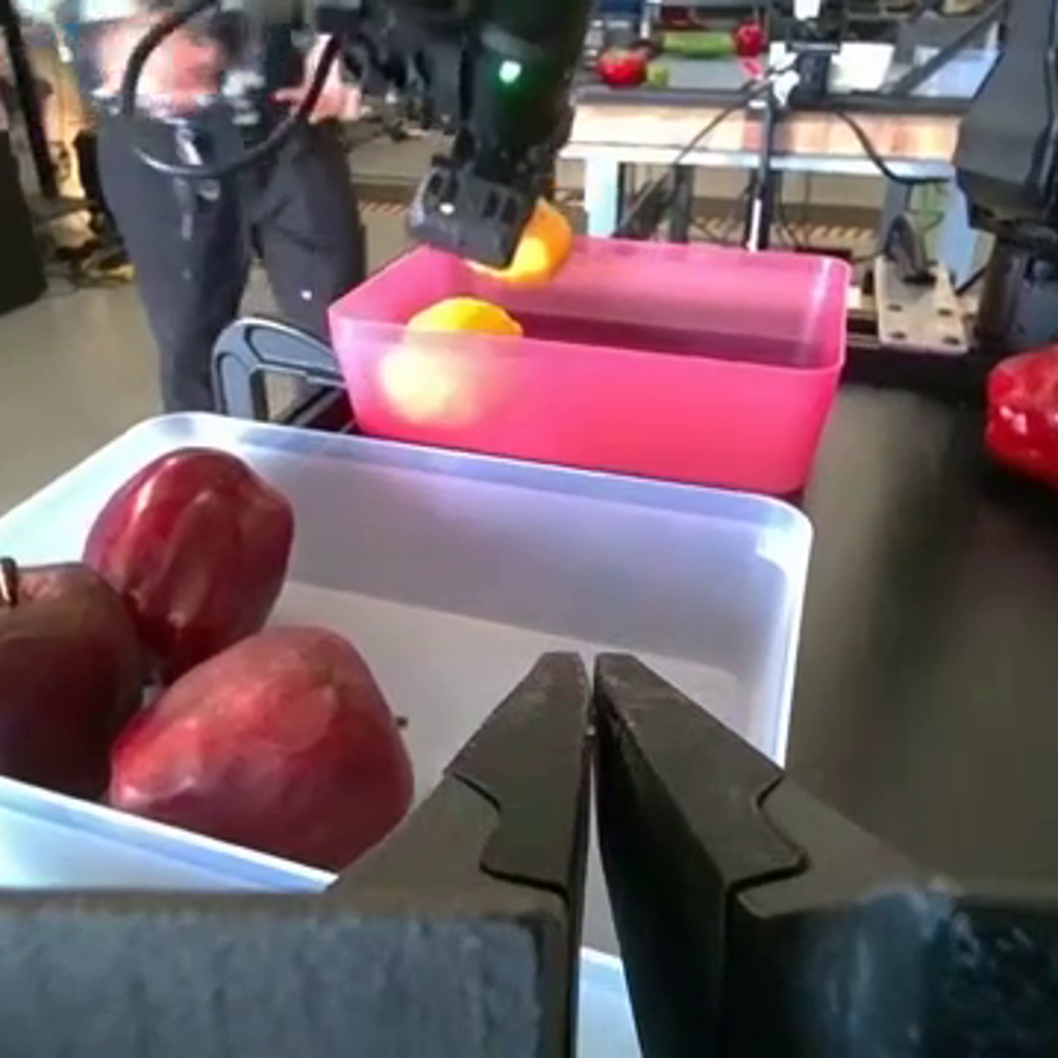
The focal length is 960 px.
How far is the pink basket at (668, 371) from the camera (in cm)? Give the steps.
True size ≈ 24.1 cm
Edge pixels: (334, 334), (838, 378)
Size in the image = √((838 − 334)² + (378 − 334)²) = 506 px
Distance from the camera = focal length × true size / size in the image = 960 × 24.1 / 506 = 45.7 cm
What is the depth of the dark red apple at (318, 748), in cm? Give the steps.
True size ≈ 7.1 cm
Edge pixels: (157, 701), (413, 776)
Size in the image = √((413 − 157)² + (776 − 701)²) = 267 px
Distance from the camera = focal length × true size / size in the image = 960 × 7.1 / 267 = 25.5 cm
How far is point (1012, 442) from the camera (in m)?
0.435
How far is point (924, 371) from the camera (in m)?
0.566
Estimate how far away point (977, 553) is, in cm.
41.1
